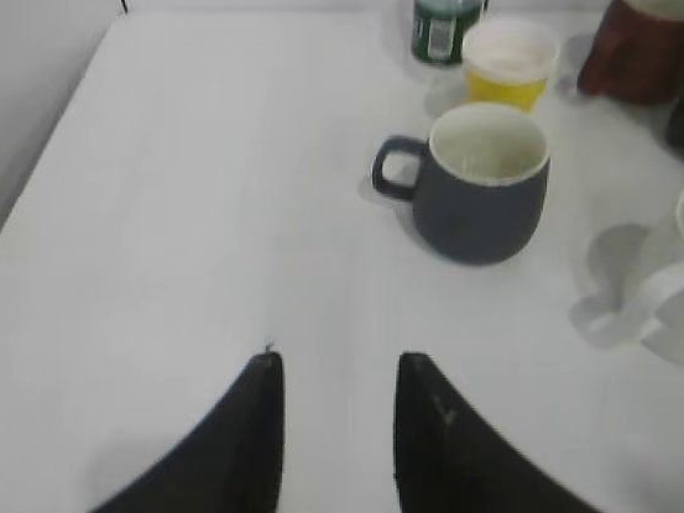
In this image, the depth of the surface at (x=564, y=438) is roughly 14.0 inches.
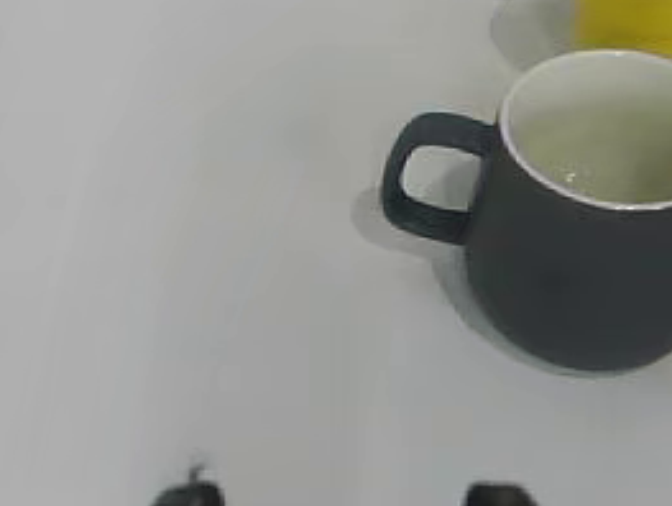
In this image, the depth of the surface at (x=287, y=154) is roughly 20.2 inches.
